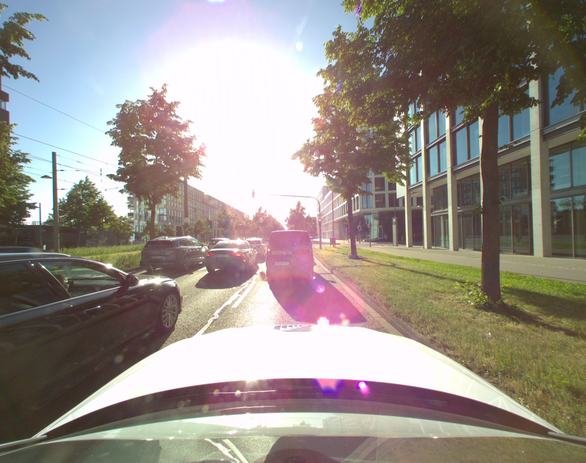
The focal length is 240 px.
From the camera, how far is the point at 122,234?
142ft

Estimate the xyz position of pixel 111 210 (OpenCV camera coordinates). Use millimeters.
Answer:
(-19324, -2196, 24859)

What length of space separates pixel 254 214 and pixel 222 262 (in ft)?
203

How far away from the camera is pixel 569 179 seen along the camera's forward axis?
555 inches

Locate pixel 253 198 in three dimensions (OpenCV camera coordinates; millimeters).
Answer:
(-4065, -3375, 24321)

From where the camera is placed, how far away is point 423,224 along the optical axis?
25.6 m

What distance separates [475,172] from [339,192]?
14.6m

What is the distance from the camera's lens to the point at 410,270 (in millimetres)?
9193

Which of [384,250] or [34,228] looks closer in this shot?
[384,250]

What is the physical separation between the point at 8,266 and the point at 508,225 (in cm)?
2490

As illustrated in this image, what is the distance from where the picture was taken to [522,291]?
229 inches

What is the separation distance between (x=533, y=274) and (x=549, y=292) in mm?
4116

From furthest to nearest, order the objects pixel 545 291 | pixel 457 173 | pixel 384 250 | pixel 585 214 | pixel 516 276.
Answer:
pixel 384 250 → pixel 457 173 → pixel 585 214 → pixel 516 276 → pixel 545 291

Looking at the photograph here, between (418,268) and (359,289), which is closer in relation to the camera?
(359,289)

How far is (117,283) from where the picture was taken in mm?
2788

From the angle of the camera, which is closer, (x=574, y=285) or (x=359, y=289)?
(x=359, y=289)

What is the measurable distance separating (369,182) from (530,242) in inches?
491

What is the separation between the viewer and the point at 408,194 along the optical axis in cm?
2963

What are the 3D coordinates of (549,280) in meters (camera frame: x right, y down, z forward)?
(8.29, 1.55, 7.71)

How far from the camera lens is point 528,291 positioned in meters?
5.76

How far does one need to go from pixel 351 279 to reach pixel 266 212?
6323 centimetres

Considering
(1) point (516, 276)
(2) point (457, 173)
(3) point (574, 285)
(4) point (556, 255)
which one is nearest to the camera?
(3) point (574, 285)

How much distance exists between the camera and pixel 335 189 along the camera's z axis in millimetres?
15105
